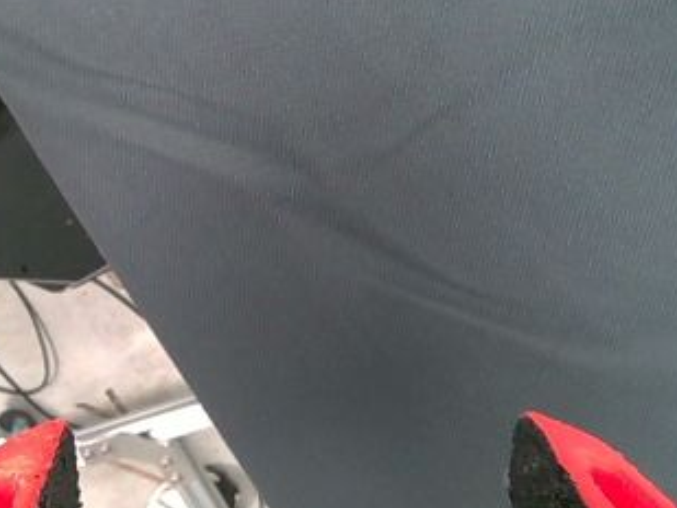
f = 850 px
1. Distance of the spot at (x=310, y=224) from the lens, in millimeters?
225 mm
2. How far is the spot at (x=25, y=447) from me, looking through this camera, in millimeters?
84 mm
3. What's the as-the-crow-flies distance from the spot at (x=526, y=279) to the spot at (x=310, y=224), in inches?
2.3 in
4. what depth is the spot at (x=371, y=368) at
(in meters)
0.243 m
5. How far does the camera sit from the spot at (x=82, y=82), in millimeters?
211 mm
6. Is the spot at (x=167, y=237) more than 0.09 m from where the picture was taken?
yes
